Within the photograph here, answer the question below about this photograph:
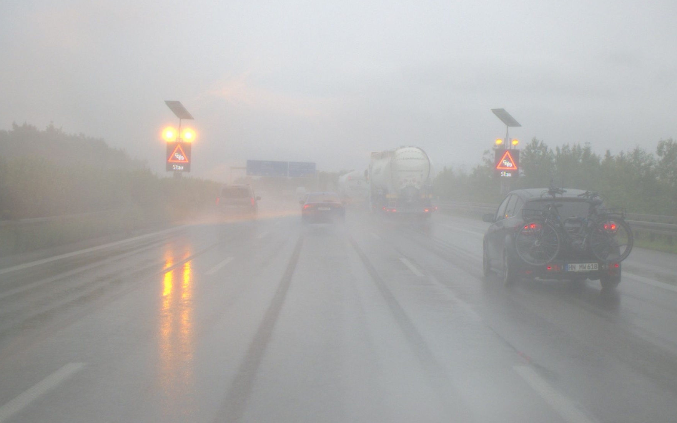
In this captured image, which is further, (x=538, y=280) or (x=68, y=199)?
(x=68, y=199)

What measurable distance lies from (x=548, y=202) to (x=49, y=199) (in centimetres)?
1662

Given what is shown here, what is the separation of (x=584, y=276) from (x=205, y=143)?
59581 mm

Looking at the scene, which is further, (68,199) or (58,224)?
(68,199)

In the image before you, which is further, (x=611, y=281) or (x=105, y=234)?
(x=105, y=234)

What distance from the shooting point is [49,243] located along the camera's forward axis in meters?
30.3

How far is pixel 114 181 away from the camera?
39705mm

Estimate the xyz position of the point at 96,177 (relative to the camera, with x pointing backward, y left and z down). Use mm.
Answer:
(-39332, 7225, -1003)

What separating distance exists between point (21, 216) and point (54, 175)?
3.20m

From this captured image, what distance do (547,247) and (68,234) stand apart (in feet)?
54.2

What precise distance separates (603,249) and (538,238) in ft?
3.06

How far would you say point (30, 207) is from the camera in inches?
1155

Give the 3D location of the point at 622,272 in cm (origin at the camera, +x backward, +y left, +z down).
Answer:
(-1870, -403, 86)

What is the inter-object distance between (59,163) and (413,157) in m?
32.0

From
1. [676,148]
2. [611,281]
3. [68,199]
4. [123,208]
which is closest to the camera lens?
[611,281]

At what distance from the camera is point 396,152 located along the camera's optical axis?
6408cm

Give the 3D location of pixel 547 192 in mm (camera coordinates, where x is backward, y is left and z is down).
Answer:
(-18673, -2962, -264)

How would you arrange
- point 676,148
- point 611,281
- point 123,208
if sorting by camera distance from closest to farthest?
point 611,281 < point 676,148 < point 123,208

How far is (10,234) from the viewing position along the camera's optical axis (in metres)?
27.2

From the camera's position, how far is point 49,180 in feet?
106

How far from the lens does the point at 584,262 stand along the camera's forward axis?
18793 mm

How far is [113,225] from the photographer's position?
3950 cm

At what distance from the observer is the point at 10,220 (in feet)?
92.4
